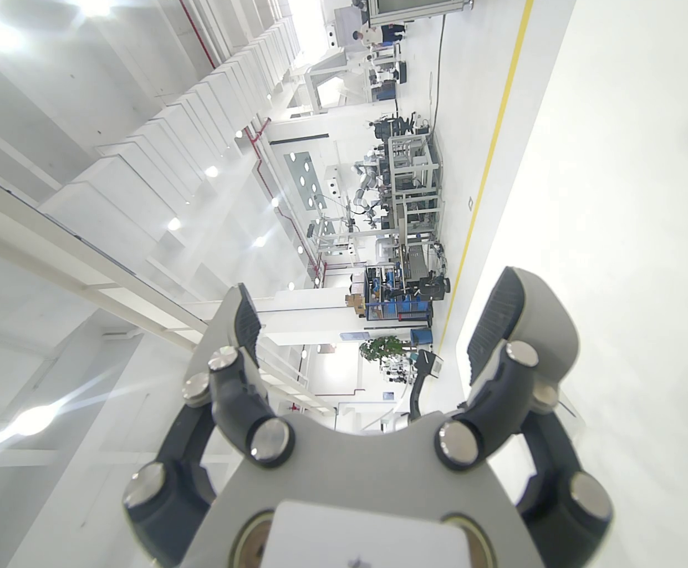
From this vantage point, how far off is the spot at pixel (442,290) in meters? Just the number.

4.12

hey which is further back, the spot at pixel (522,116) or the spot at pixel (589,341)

spot at pixel (522,116)

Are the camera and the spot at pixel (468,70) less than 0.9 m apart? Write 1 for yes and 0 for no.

0

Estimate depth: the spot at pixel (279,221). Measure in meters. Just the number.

6.72

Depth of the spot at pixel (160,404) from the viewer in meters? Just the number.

5.03

